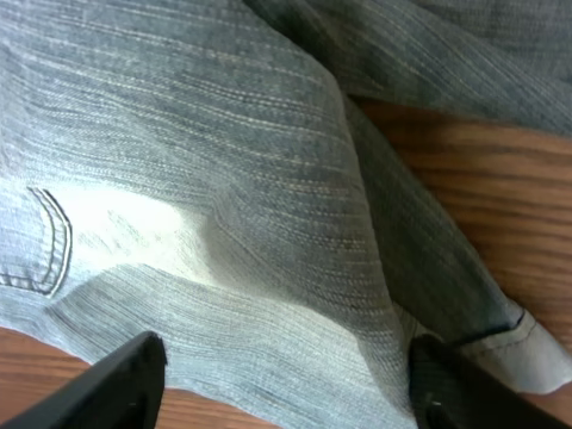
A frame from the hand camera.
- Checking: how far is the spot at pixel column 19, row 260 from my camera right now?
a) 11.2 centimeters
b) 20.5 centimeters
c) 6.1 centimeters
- b
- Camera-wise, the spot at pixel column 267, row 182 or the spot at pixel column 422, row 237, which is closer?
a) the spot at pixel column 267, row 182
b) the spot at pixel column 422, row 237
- a
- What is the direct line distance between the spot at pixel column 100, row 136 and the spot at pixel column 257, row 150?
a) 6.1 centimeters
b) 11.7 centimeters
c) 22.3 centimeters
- a
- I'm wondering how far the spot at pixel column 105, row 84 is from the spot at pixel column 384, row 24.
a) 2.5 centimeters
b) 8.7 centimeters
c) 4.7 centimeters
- b
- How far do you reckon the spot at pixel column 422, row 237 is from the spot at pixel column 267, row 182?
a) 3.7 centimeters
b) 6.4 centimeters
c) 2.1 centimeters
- b
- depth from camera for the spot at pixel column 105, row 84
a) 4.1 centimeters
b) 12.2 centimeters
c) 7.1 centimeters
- b
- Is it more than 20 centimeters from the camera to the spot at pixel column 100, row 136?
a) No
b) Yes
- a
